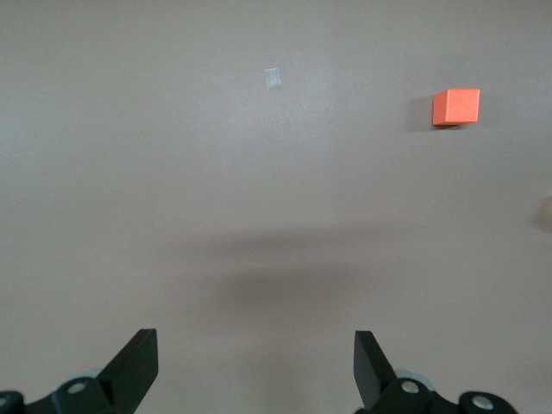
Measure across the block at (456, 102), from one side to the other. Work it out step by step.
Physical span ≈ 5.4 cm
Edge pixels: (456, 88), (456, 124)
Apparent span = 124 − 88 = 36 px
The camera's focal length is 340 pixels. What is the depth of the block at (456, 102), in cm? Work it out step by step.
Distance = focal length × physical span ÷ apparent span = 340 × 5.4 ÷ 36 = 51.0 cm
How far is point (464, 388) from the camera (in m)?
0.627
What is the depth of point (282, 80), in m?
0.546
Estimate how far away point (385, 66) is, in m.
0.542
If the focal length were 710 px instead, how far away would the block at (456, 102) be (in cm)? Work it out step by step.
Distance = focal length × physical span ÷ apparent span = 710 × 5.4 ÷ 36 = 106.5 cm
